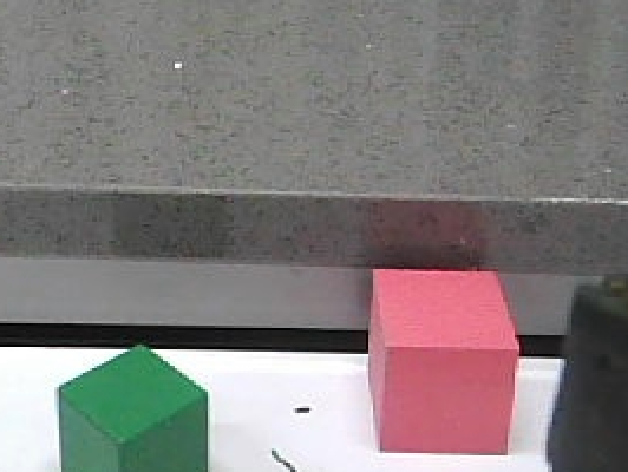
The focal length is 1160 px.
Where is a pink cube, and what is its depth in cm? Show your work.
Position in the image: (440, 326)
Endpoints: (443, 272), (443, 451)
Size in the image = 451 - 272 = 179 px
Actual size: about 8.2 cm
Distance from the camera = focal length * actual size / size in the image = 1160 * 8.2 / 179 = 53.1 cm
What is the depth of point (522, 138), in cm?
62.1
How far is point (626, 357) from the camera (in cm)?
9.7
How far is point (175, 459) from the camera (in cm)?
49.6
